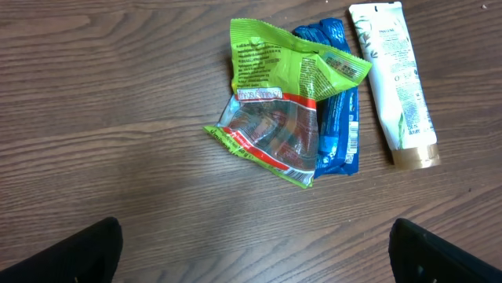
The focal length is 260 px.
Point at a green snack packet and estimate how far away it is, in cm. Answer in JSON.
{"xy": [292, 71], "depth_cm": 24.7}
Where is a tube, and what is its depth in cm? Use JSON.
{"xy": [377, 16], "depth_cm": 31.6}
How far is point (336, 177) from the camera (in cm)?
31.5
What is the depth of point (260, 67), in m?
0.257
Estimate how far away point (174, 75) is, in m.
0.284
